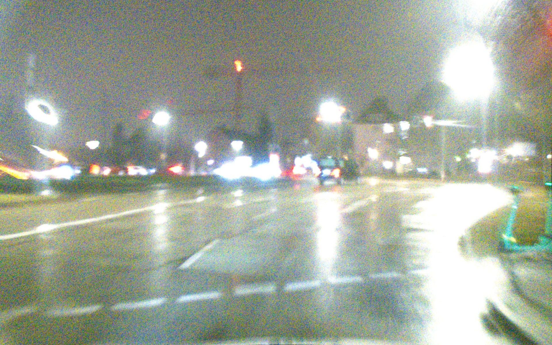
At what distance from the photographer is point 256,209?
15334mm

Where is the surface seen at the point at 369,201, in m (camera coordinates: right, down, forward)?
(3.57, 1.20, 18.69)

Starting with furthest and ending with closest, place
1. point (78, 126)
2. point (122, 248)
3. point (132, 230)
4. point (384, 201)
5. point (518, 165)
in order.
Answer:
point (518, 165), point (78, 126), point (384, 201), point (132, 230), point (122, 248)

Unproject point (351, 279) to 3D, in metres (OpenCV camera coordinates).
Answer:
(0.97, 1.43, 6.34)

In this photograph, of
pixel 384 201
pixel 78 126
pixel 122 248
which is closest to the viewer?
pixel 122 248

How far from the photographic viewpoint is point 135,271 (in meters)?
6.51

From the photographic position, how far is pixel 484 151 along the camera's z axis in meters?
46.1

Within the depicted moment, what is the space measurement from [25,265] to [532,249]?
8.04m

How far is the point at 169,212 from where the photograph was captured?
560 inches

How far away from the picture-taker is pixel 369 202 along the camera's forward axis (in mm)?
18569

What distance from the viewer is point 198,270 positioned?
6658 millimetres

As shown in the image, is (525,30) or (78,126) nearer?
(525,30)

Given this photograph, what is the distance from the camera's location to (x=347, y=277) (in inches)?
253

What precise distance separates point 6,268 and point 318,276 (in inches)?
171

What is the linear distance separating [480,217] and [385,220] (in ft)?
8.41

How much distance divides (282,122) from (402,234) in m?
35.7

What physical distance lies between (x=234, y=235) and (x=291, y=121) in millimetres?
36311

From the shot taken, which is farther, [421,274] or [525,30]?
[421,274]

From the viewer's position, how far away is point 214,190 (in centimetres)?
2435

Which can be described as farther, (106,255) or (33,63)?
(33,63)

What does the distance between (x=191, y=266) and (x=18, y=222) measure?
6.78 metres

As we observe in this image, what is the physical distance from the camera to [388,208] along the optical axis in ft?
53.2

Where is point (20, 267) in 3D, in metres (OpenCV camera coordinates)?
(-3.71, 1.34, 6.64)
